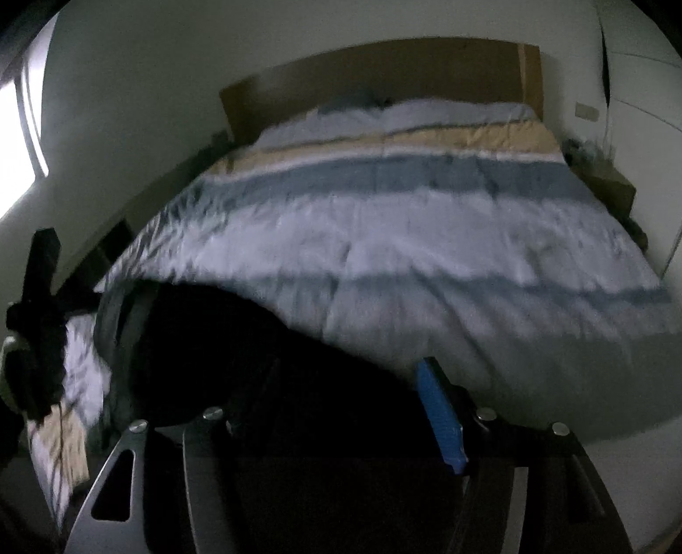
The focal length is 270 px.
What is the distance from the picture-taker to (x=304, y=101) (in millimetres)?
1322

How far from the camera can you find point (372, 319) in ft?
1.274

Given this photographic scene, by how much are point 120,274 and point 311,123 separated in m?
1.109

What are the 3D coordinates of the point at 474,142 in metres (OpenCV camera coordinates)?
(0.513, -0.533, 0.874)

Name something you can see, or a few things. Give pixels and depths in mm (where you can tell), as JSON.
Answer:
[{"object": "bright window", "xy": [14, 144]}, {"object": "garment", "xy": [255, 364]}, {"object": "wooden headboard", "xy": [387, 74], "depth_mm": 1094}, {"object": "striped duvet", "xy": [409, 253], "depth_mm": 475}]

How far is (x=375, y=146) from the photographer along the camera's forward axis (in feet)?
3.260

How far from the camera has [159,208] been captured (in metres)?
1.550

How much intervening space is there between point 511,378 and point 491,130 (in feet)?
3.289

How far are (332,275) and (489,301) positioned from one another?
269mm

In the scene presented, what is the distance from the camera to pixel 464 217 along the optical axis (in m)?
0.524

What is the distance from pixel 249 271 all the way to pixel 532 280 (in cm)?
53.3

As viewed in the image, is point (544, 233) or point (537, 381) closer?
point (537, 381)

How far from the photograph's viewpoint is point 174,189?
1.618 metres

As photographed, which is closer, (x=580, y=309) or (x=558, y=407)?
(x=558, y=407)

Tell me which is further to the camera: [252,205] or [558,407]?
[252,205]

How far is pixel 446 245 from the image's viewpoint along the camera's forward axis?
46.6 cm

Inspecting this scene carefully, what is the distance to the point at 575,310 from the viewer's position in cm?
28.7

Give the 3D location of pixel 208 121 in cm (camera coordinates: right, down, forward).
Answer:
(-94.5, -111.3, 152.5)
